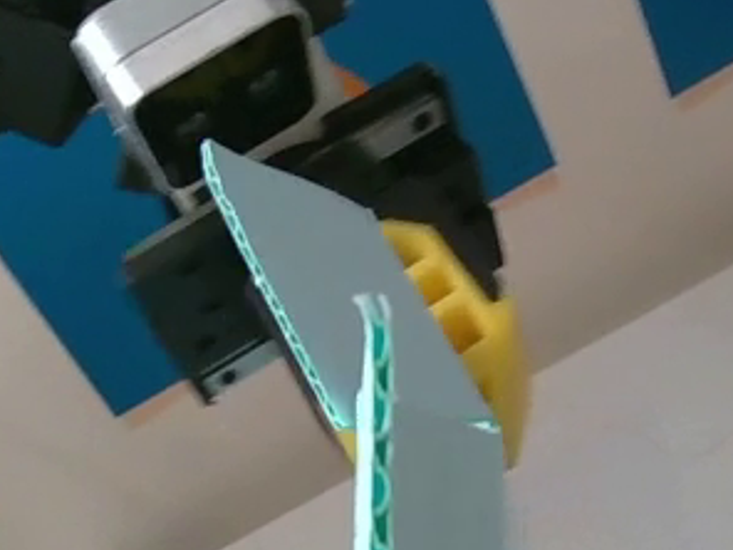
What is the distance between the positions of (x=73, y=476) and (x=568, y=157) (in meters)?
0.48

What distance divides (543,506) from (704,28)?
1.357 feet

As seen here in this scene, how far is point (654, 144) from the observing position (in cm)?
82.3

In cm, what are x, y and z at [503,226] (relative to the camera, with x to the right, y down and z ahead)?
(11.3, -3.9, 81.2)

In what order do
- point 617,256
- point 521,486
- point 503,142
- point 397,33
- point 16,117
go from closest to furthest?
point 16,117
point 521,486
point 397,33
point 503,142
point 617,256

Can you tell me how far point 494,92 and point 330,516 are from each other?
1.162 ft

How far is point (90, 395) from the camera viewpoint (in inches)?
30.00

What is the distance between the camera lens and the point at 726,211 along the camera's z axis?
86.1cm

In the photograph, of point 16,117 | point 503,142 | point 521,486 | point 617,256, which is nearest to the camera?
point 16,117

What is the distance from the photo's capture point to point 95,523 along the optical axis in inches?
31.56

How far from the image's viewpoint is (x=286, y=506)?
2.749ft

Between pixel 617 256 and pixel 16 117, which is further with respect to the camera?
pixel 617 256

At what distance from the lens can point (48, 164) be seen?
698 mm

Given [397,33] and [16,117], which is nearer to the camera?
[16,117]

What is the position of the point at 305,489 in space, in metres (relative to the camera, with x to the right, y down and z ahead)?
(-0.053, 0.187, 0.837)

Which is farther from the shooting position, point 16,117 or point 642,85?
point 642,85

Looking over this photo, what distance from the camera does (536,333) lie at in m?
0.85

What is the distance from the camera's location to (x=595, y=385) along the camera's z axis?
2.445 feet

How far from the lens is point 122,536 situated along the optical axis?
2.661 ft

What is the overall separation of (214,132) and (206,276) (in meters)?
0.04

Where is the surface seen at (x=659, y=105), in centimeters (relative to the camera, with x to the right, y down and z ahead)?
(24.1, -13.8, 81.3)

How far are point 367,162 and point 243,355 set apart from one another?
66mm

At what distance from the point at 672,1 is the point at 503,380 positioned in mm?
650
